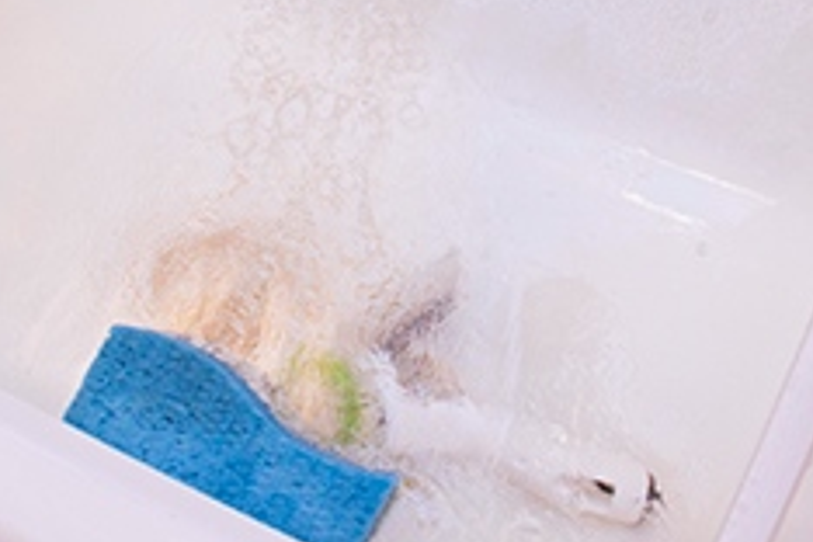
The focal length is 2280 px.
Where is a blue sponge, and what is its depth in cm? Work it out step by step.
Pixel: (224, 439)
Opposite edges: (92, 366), (373, 526)
Size in pixels = sqrt((373 - 92)^2 + (526 - 366)^2) = 323 px
Actual size: about 12.4 cm
Depth = focal length * actual size / size in pixels = 2280 * 12.4 / 323 = 87.5 cm
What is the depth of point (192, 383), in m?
0.905
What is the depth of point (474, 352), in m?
0.963
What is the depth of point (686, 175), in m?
1.011
